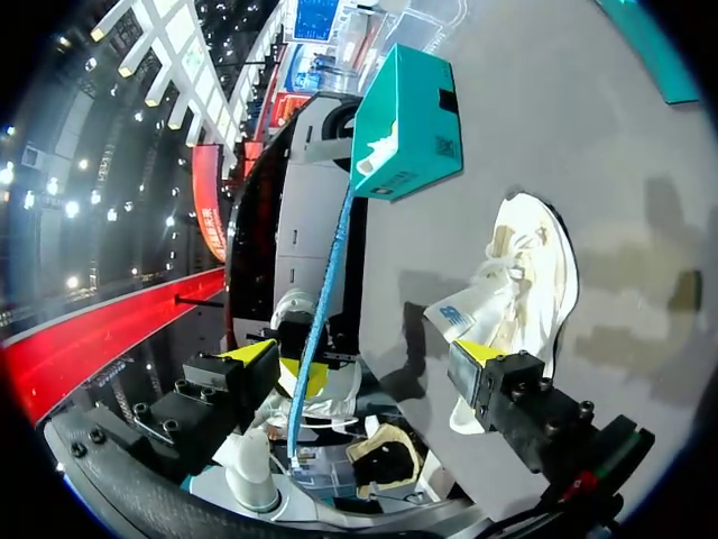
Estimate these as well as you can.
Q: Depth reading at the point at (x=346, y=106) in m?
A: 2.63m
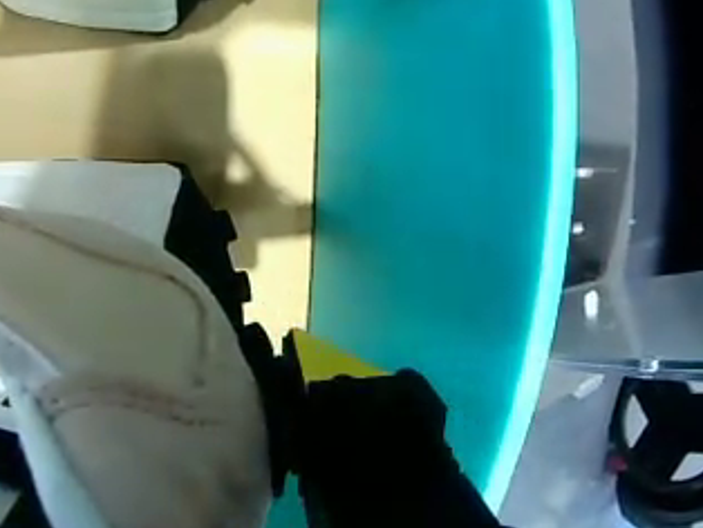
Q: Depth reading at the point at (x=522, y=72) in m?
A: 0.10m
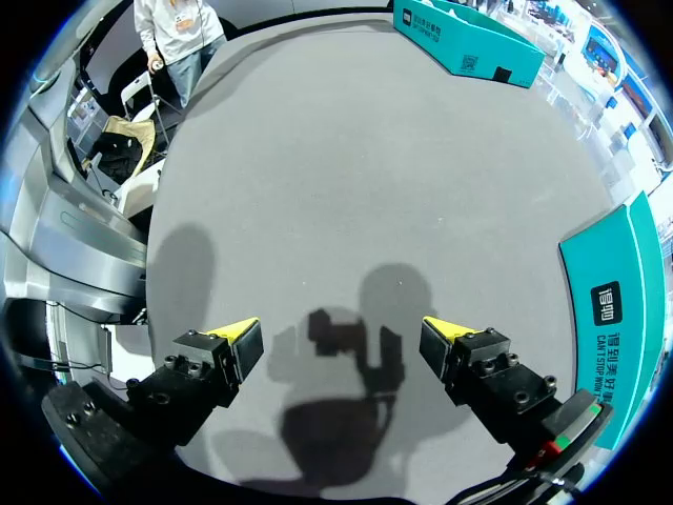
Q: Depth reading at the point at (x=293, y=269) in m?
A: 0.23m
